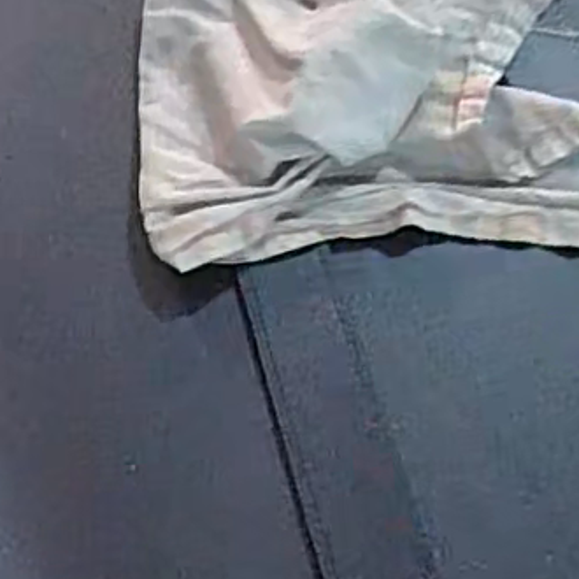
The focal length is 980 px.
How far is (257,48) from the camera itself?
34.7cm

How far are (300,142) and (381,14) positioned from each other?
0.053 metres

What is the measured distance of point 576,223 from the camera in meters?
0.341

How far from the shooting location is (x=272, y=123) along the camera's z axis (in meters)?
0.327

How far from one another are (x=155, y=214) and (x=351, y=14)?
97 mm

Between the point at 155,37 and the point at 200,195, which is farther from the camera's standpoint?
the point at 155,37

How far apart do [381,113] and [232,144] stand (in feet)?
0.170

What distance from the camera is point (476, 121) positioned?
0.347 meters

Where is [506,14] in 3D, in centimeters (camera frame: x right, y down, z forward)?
(8.2, -10.4, 37.4)

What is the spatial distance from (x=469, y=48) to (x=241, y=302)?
129 millimetres

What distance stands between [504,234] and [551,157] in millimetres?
33

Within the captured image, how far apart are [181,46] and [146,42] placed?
0.58 inches

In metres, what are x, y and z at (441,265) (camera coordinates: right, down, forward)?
(0.053, -0.008, 0.343)

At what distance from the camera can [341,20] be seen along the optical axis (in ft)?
1.116

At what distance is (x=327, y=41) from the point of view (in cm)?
33.5

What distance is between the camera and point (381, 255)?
0.343 metres

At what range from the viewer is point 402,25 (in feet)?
1.124

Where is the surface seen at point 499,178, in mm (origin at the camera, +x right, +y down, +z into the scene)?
(74, -39, 347)

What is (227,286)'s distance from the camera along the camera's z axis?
341 mm

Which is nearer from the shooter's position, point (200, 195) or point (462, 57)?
point (200, 195)
